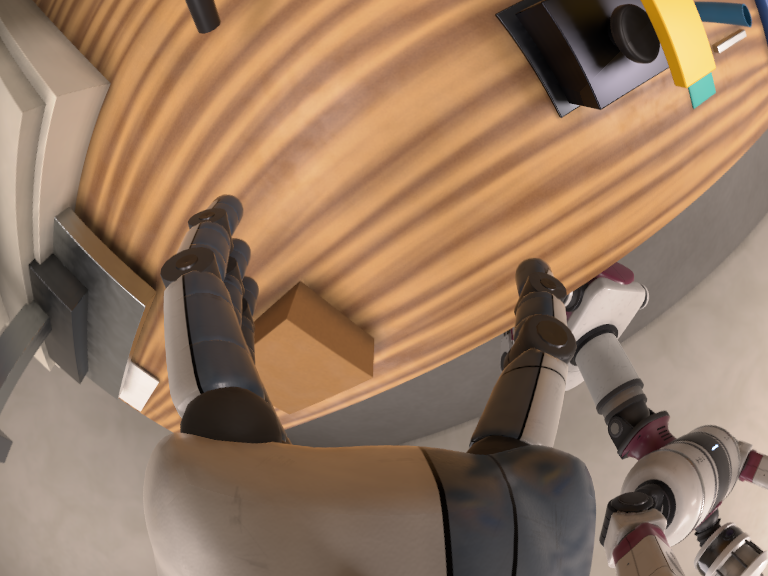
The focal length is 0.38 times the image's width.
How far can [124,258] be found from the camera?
371 mm

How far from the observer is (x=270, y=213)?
33.7 centimetres

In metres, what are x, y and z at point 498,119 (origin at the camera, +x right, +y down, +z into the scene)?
(0.126, -0.185, 0.264)

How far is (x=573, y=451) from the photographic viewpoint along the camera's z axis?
1453 mm

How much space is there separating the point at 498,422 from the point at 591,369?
0.859m

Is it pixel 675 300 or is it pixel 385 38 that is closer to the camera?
pixel 385 38

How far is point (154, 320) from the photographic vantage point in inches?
18.34

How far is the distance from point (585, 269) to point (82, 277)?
0.874 metres

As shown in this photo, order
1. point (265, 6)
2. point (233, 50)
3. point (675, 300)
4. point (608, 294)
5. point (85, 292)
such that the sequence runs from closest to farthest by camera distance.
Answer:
1. point (265, 6)
2. point (233, 50)
3. point (85, 292)
4. point (608, 294)
5. point (675, 300)

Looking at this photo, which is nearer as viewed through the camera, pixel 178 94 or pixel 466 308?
pixel 178 94

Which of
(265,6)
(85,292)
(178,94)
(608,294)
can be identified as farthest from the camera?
(608,294)

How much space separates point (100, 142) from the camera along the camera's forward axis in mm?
241

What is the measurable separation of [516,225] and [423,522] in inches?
14.89

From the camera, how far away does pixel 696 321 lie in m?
1.203

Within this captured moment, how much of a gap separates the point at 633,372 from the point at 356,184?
0.849 meters

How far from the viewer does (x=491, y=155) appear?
11.44 inches

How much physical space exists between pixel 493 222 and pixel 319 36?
11.74 inches

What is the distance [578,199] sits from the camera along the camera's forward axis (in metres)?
0.315

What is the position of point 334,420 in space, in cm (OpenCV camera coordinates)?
(-40.7, 109.0, 219.1)

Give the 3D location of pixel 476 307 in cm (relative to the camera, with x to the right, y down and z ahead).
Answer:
(14.4, 3.0, 43.3)

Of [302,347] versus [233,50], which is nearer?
[233,50]

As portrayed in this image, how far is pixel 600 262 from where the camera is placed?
37.6 cm

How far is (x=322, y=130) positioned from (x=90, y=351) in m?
0.811
